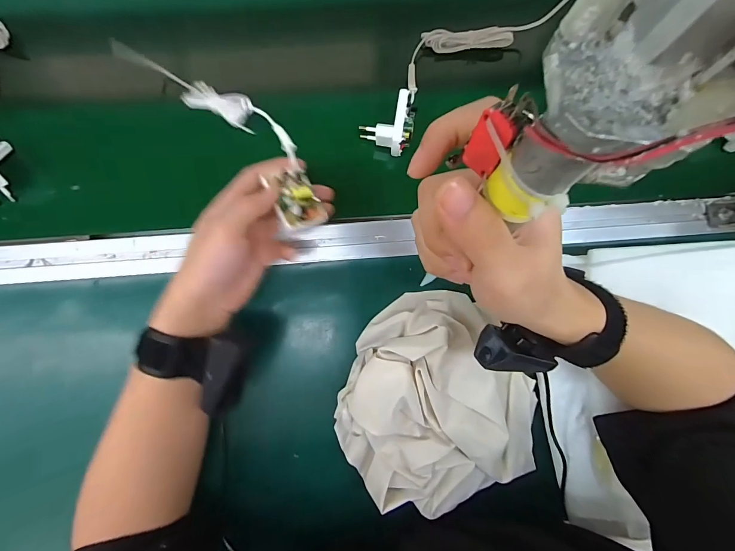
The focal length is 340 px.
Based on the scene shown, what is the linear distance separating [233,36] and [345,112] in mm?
162

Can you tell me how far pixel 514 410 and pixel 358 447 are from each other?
0.163m

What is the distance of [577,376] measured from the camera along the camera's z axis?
34.4cm

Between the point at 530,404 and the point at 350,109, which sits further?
the point at 350,109

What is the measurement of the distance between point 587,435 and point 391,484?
0.645 ft

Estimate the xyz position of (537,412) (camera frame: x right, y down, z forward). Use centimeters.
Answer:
(18.1, 14.6, 36.6)

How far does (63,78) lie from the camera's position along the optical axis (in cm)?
40.1

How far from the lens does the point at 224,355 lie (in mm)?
273

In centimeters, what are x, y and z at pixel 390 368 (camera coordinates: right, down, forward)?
(2.1, 8.7, 32.0)

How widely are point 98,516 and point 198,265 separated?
20.3 centimetres

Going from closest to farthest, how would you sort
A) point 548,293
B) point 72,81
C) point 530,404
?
point 548,293 → point 530,404 → point 72,81

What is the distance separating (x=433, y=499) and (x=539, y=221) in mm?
298

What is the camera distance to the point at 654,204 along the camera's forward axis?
0.390 meters

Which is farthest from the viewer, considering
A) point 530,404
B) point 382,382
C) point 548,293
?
point 530,404

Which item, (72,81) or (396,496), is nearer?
(396,496)

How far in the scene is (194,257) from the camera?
265 mm

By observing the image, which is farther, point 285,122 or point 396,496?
point 285,122

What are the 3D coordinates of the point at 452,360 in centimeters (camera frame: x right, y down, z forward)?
(8.5, 8.5, 34.3)

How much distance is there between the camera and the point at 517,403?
35.1 cm

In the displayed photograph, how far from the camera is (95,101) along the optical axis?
425mm

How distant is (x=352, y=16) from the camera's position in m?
0.444

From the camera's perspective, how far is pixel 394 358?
33.1 centimetres

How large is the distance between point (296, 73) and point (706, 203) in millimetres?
523
